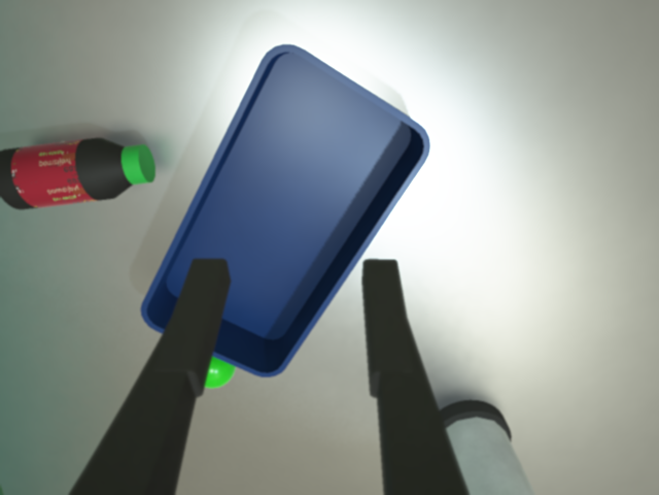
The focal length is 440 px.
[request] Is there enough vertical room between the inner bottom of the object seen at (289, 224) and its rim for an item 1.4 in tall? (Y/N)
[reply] Y.
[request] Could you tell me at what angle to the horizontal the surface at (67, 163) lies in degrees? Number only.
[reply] 27
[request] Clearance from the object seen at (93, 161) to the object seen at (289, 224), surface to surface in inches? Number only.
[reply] 1.4
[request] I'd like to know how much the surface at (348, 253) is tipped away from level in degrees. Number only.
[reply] 90
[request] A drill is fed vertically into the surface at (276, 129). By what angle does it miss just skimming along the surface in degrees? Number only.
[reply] 90
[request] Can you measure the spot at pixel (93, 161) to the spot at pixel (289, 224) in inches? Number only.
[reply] 6.3
